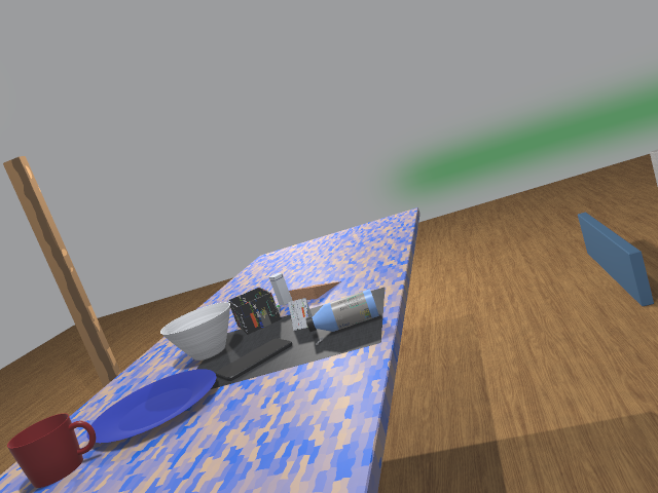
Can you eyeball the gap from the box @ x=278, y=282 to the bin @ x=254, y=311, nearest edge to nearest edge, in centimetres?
4.0
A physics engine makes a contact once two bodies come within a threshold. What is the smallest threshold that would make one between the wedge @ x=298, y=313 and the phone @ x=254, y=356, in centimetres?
5.0
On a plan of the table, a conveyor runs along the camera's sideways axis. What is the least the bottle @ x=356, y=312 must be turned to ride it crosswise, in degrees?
88
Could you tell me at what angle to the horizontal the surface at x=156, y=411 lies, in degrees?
0
